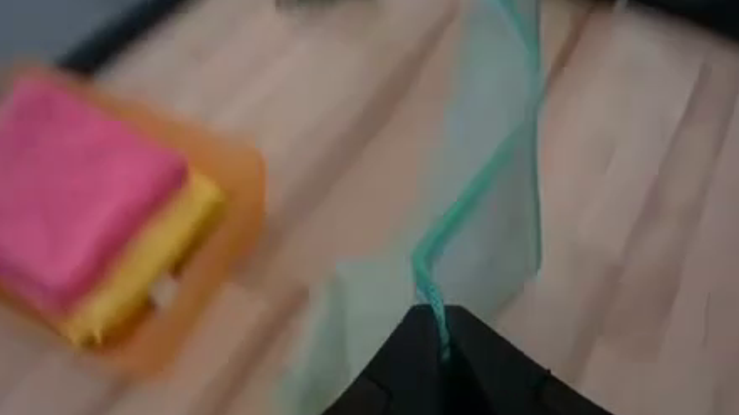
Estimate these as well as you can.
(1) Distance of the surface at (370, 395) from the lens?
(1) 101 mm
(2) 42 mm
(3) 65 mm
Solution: (3)
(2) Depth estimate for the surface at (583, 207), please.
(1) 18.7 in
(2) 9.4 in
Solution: (1)
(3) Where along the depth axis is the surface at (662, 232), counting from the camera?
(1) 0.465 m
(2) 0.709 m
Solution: (1)
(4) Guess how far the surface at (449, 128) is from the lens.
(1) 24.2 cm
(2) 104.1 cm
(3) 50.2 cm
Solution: (3)
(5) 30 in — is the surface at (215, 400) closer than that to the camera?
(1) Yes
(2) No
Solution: (1)
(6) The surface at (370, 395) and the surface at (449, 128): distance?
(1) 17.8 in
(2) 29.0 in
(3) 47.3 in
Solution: (1)
